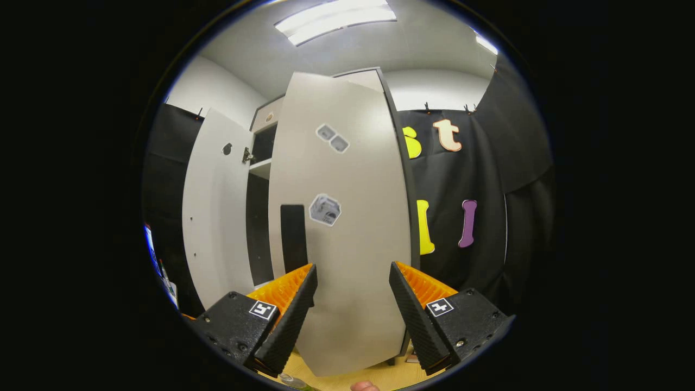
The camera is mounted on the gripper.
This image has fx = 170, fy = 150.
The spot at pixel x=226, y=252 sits 36.9 centimetres from the camera.
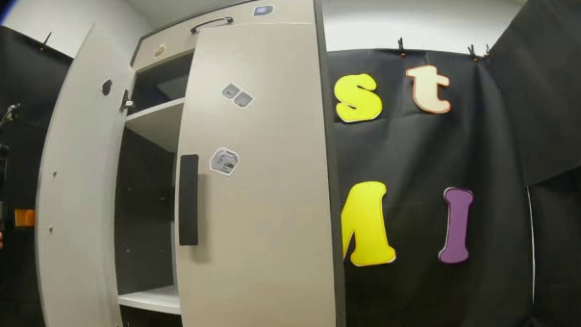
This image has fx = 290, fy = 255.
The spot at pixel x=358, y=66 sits 103.9 centimetres from the camera.
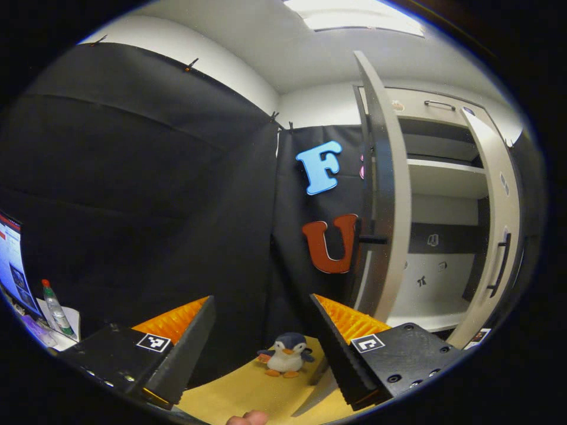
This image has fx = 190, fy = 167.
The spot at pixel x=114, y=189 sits 37.9 centimetres from the camera.
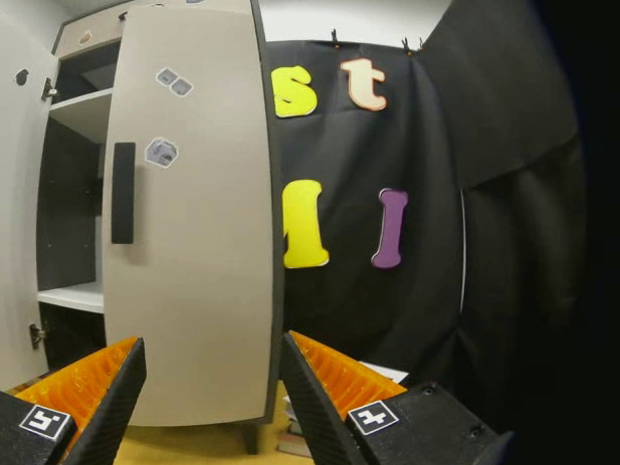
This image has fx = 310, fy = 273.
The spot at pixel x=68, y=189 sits 54.8 centimetres from the camera.
